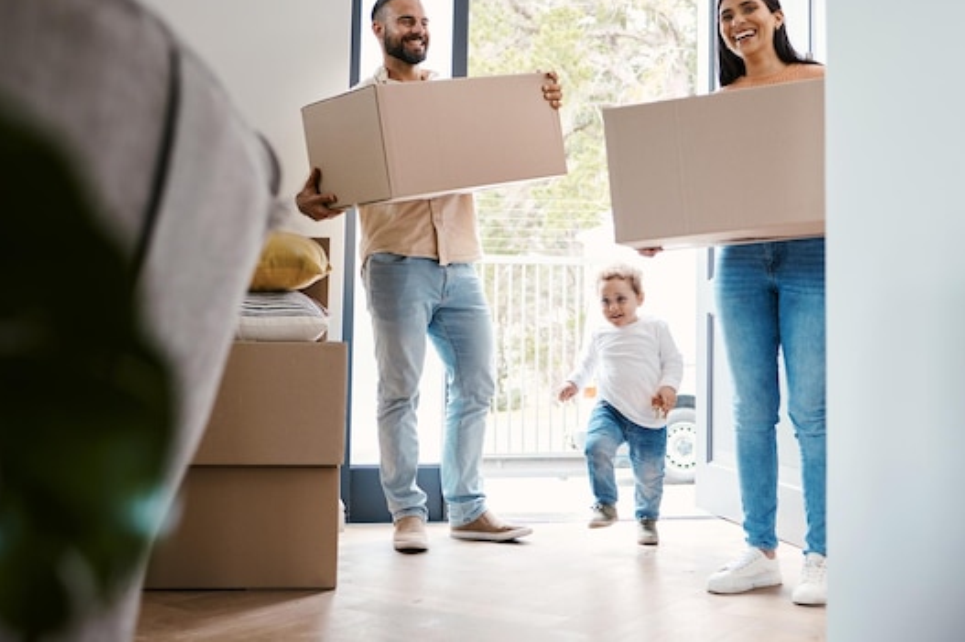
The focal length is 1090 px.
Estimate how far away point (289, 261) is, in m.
2.445
